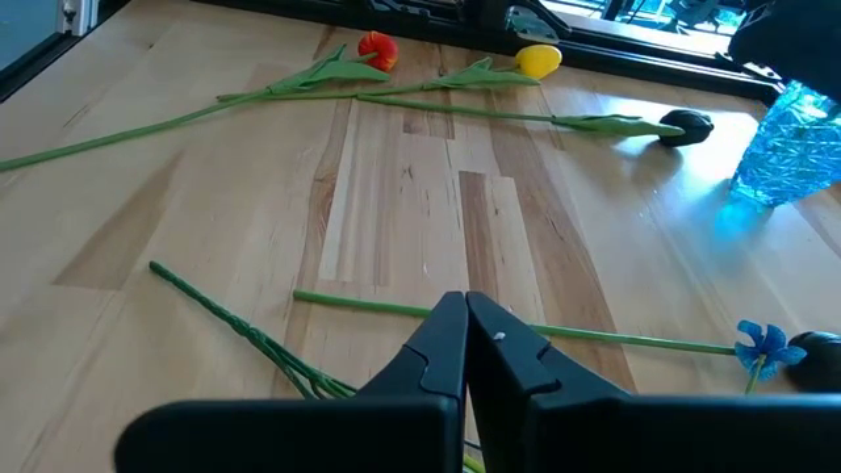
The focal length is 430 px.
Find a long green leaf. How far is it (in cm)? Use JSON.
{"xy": [475, 78], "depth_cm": 41.7}
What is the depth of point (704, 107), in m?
0.497
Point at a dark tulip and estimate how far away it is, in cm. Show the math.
Position in the image: (687, 118)
Opposite edges: (686, 111), (686, 145)
Apparent span = 145 - 111 = 34 px
Physical span ~ 3.2 cm
Depth = focal length * physical span / apparent span = 430 * 3.2 / 34 = 40.5 cm
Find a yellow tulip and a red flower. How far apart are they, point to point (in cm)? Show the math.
Yellow tulip: pixel (539, 58), depth ~ 43.6 cm
Red flower: pixel (377, 44), depth ~ 39.1 cm
Gap across the image ~ 16.0 cm
Depth gap = 43.6 - 39.1 = 4.5 cm
Distance = sqrt(gap across the image**2 + depth gap**2) = sqrt(16.0**2 + 4.5**2) = 16.6 cm
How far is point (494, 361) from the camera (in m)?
0.074
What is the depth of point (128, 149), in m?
0.277
